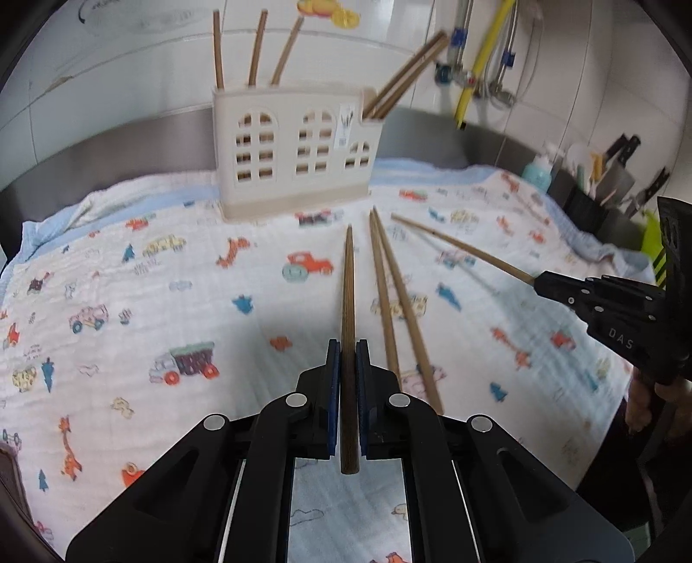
Operator: Estimate the distance from the camera to pixel [434, 327]. Report lengths in m.
Robot: 0.207
Operator: If I'm looking through this camera, how far away is the cream holder at [294, 152]? Report lengths in m.
Robot: 0.244
Operator: how far away is pixel [142, 326] from the camera in this shot
Report lengths in m.
Robot: 0.161
Operator: Range to pixel [395, 193]? Report lengths in m.
Robot: 0.370
Operator: Estimate the camera's range to pixel [563, 296]. Report lengths in m.
Robot: 0.158
Operator: pixel [185, 404] vs pixel [294, 118], which is further away
Robot: pixel [294, 118]
Operator: Depth estimate for pixel [416, 134], please. Report lengths in m.
Robot: 0.430
